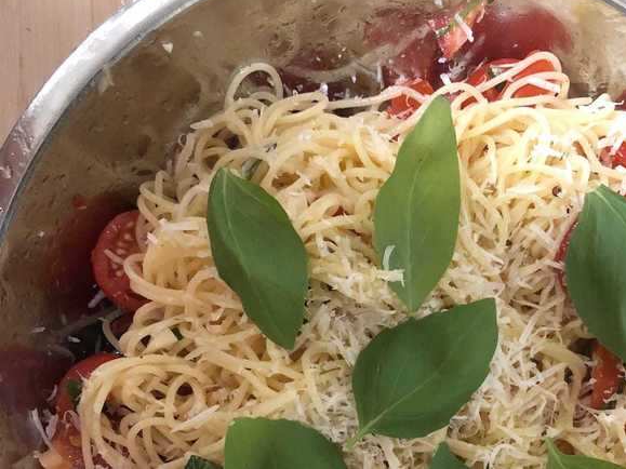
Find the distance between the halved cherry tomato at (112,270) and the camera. roughly 0.392m
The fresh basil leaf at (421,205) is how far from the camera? roughly 0.358m
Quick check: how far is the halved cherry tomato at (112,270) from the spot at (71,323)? roughly 0.020m
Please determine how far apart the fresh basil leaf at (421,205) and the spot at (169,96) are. roughly 0.087m
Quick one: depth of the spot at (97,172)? roughly 0.385m
